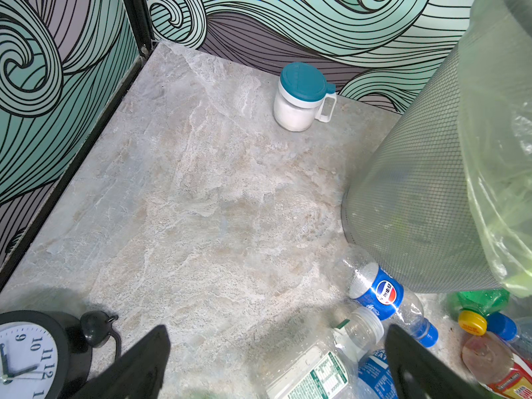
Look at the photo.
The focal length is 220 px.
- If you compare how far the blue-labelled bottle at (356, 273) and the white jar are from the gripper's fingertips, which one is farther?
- the white jar
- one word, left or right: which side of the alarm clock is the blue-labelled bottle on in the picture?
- right
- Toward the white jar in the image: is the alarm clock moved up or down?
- up
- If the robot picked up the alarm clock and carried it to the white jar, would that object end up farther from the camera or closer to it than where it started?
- farther
